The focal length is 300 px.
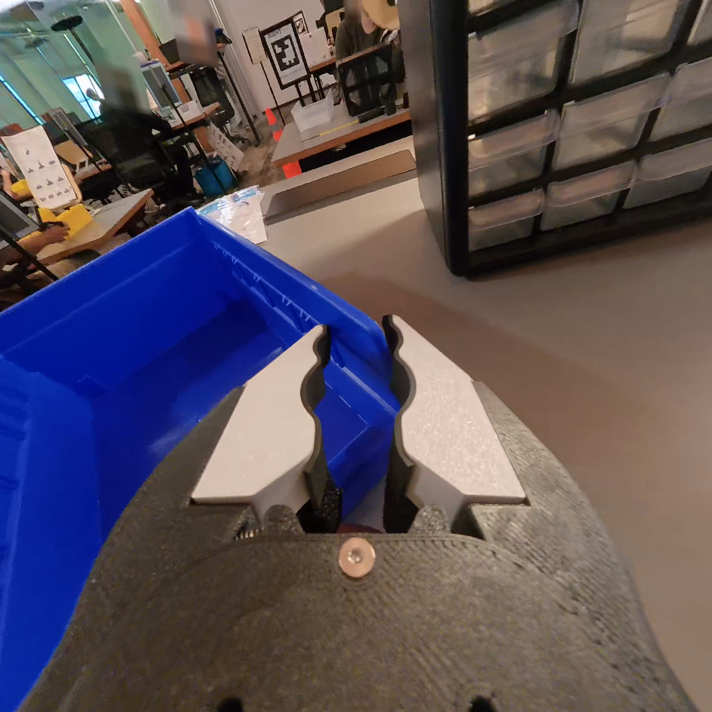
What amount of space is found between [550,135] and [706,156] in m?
0.114

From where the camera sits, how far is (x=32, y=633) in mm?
138

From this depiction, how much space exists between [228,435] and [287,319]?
15.1 cm

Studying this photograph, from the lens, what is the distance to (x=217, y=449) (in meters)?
0.074

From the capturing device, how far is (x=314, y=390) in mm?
103

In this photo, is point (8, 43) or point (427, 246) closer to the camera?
point (427, 246)

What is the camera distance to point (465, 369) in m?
0.210

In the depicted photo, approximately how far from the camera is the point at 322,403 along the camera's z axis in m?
0.221

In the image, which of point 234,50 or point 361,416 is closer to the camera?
point 361,416

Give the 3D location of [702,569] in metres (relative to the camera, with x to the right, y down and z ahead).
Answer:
(0.140, 0.086, 0.121)

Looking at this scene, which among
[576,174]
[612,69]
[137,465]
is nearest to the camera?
[612,69]

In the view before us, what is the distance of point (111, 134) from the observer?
9.592 ft

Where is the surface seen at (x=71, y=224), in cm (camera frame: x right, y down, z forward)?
(-184.0, -85.2, 193.1)

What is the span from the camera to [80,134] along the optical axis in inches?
111.94

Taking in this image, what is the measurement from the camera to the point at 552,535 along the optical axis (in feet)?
0.186

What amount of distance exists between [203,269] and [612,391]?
0.361 m

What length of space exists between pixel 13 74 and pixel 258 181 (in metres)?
4.539

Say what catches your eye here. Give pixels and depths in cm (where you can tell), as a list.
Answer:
- blue bin [154, 346]: 32.0 cm
- grey bench [539, 366]: 19.6 cm
- clear plastic sheet [239, 216]
- cabinet [577, 135]: 19.7 cm
